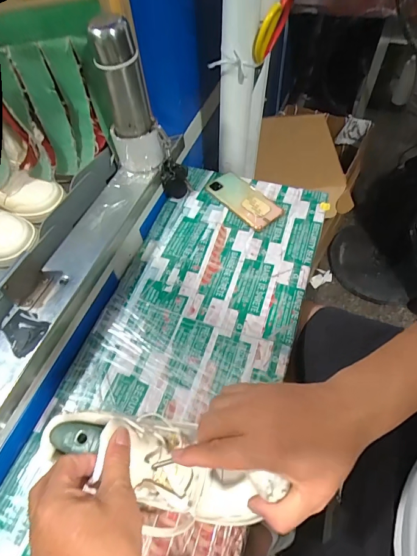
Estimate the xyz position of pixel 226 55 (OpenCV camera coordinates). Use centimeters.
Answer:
(3.2, -39.5, 60.9)

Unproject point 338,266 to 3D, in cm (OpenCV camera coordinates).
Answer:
(53.9, -4.9, 143.1)

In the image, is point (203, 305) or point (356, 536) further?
point (203, 305)

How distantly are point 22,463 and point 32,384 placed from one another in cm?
10.0

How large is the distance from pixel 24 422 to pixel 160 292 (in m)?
0.28

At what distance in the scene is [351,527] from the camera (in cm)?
39.1

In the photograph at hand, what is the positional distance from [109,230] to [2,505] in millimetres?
410

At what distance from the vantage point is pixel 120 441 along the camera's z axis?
1.126 ft

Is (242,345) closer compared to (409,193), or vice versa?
(242,345)

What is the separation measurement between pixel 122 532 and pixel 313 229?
55.7cm

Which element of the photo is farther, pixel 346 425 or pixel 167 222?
pixel 167 222

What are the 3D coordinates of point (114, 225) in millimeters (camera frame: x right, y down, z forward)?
(-161, -89, 589)

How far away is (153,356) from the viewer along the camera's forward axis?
0.54 m

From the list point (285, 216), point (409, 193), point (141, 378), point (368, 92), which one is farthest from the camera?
point (368, 92)

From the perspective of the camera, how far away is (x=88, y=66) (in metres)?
0.57

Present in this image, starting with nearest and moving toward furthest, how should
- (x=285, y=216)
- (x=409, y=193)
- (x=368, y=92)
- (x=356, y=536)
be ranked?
(x=356, y=536), (x=285, y=216), (x=409, y=193), (x=368, y=92)

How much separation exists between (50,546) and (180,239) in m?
0.49

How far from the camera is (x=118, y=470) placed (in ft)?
1.05

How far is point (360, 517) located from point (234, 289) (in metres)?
0.35

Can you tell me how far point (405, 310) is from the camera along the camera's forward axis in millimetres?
1285

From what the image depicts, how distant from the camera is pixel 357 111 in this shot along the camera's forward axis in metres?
1.85

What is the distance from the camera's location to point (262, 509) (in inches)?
11.20

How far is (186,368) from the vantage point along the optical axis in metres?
0.53
